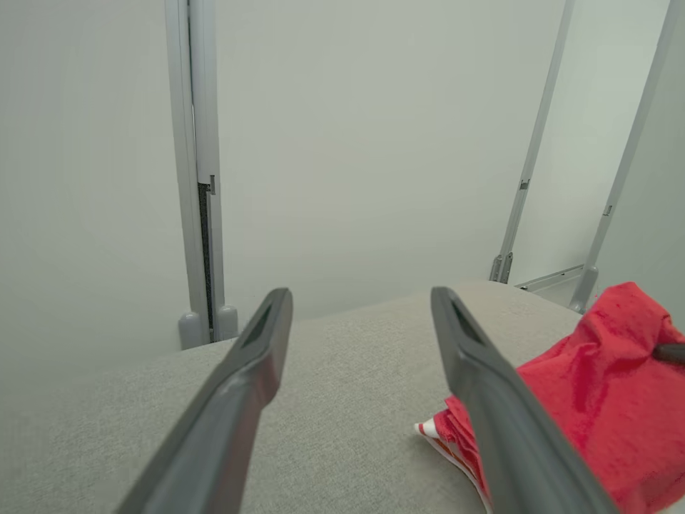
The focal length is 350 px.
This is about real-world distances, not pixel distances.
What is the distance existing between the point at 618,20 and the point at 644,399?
56.85 inches

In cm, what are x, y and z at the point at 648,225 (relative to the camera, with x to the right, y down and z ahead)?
(89.6, -9.3, 94.6)

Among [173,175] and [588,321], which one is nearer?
[588,321]

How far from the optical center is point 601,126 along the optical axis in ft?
4.17

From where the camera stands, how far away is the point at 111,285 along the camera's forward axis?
1.976 feet

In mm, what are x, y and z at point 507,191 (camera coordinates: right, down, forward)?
(534, -211, 1102)

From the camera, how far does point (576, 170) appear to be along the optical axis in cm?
128.9

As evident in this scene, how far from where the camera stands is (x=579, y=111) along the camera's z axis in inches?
45.76

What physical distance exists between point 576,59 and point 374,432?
4.299ft

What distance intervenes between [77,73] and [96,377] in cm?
41.1

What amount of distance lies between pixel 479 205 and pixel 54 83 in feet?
3.24

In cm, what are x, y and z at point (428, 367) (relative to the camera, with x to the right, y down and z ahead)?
(9.1, 11.8, 36.2)

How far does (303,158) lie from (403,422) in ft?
1.80

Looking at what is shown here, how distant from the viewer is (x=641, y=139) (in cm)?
95.7

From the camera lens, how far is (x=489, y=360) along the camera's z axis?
0.07 meters

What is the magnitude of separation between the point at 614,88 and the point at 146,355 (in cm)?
169.5

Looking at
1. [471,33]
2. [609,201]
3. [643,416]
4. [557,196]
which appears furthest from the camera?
[557,196]

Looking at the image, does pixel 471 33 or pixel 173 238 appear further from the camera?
pixel 471 33

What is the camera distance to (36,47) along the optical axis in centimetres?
46.2

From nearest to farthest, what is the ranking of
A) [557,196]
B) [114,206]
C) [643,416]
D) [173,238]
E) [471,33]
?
[643,416], [114,206], [173,238], [471,33], [557,196]

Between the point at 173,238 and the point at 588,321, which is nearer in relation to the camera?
the point at 588,321

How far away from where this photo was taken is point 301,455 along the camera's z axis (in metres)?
0.25

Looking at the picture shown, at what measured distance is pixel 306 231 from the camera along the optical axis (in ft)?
2.50
